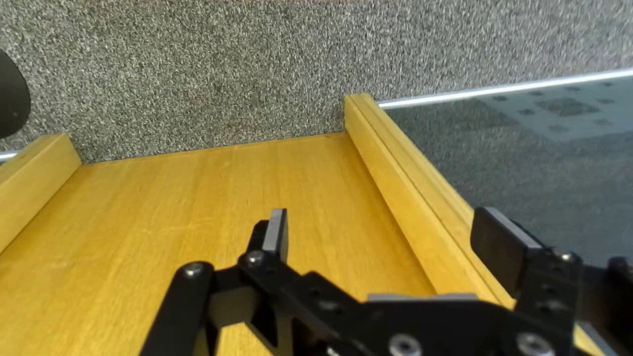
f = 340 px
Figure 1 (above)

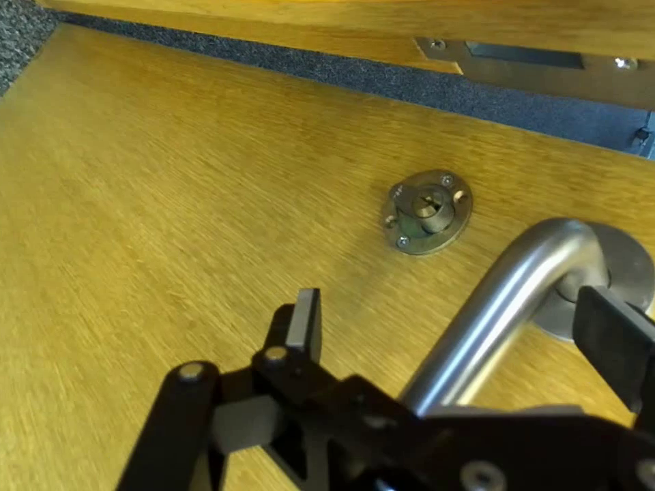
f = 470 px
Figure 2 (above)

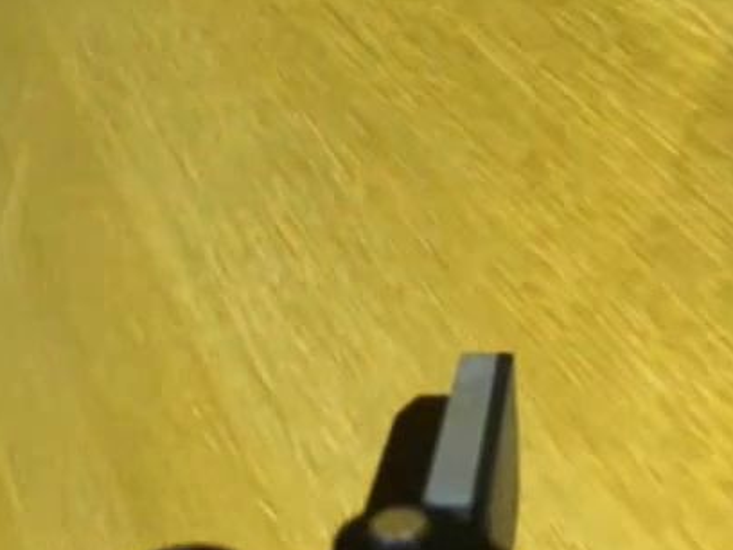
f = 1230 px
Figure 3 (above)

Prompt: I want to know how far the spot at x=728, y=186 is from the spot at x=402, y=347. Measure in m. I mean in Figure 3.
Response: 0.146 meters

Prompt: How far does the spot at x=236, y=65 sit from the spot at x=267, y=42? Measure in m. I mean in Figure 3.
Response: 0.029 meters

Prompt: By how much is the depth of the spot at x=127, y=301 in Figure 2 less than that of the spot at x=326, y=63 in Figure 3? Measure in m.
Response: 0.097 meters

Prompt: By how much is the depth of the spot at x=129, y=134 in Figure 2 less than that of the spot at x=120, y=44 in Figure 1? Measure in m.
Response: 0.484 meters

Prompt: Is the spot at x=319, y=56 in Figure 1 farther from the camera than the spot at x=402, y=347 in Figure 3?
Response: Yes

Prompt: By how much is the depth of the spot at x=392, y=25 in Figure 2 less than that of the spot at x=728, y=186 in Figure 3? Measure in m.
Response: 0.089 meters

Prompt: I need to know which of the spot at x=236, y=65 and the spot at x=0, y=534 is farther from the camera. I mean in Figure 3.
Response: The spot at x=0, y=534

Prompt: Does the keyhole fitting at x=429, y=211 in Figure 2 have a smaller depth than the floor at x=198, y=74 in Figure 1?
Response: Yes

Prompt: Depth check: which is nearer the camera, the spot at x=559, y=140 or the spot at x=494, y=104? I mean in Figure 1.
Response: The spot at x=559, y=140

